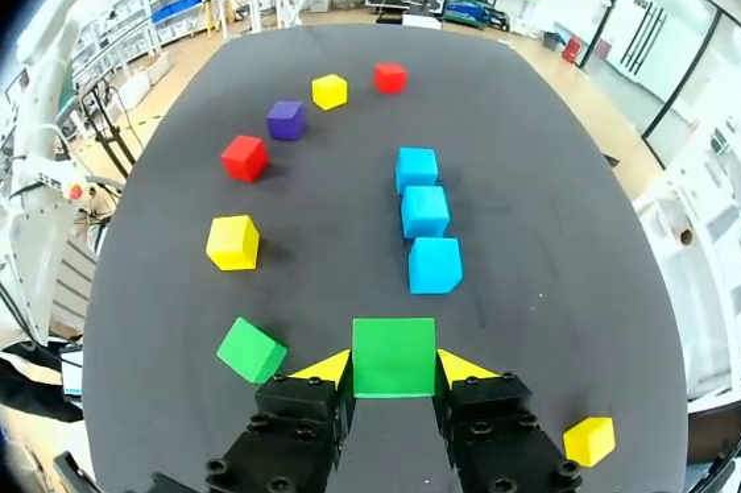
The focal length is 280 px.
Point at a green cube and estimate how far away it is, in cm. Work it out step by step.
Location: (393, 356)
Edge pixels: (352, 358), (437, 358)
Size in pixels = 437 - 352 = 85 px
True size ≈ 3.0 cm
Depth = focal length * true size / size in pixels = 280 * 3.0 / 85 = 9.9 cm
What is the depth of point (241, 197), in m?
0.218
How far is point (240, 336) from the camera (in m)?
0.139
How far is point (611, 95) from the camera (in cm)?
260.1
